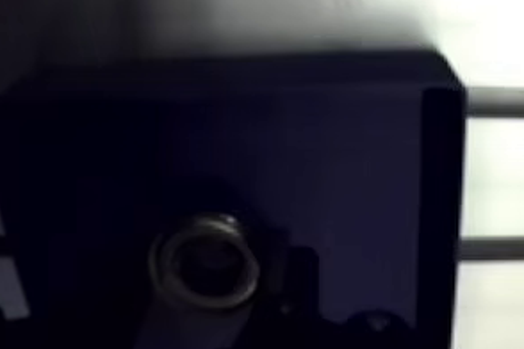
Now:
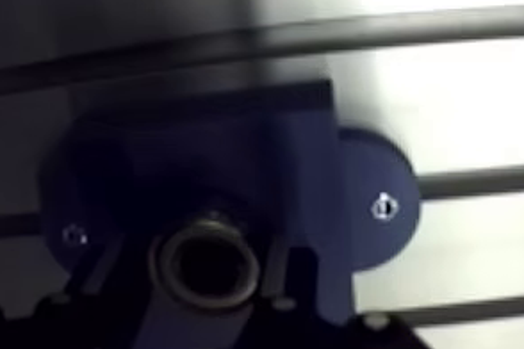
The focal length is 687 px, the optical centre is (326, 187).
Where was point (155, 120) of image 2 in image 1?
out of view
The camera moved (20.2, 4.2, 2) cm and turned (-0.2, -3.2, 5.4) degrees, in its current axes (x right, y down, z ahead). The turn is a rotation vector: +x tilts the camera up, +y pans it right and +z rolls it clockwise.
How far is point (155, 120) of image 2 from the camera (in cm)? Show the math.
Match in image 1: out of view, so can't triangulate
Depth ≈ 17.8 cm
